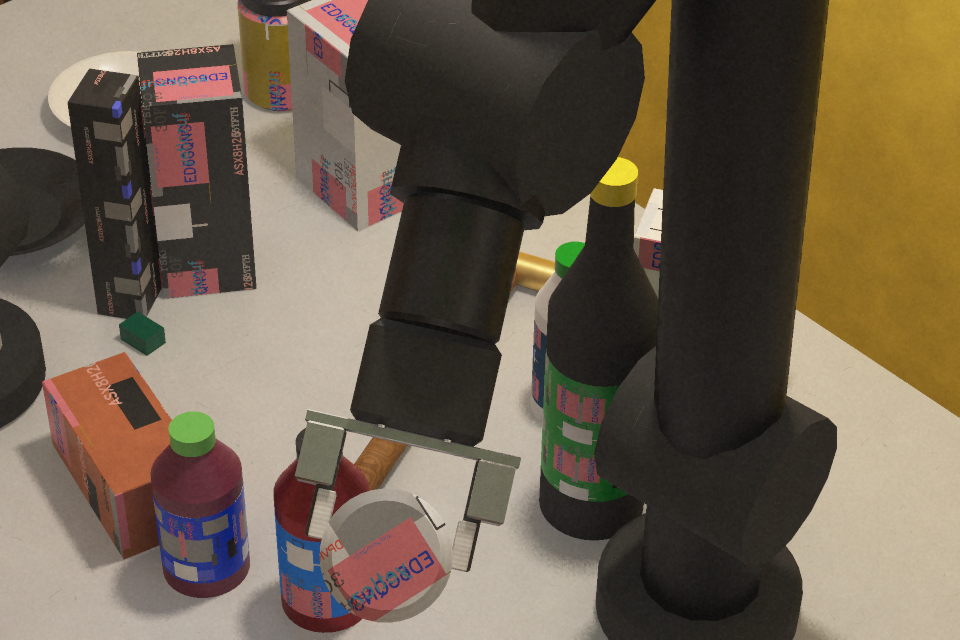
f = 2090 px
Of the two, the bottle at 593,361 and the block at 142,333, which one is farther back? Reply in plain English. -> It would be the block.
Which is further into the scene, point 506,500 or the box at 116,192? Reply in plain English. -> the box at 116,192
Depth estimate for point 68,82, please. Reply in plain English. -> 6.2 feet from the camera.
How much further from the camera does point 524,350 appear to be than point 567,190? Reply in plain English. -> About 1.8 feet further away.
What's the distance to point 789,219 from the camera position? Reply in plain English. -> Depth: 3.8 feet.
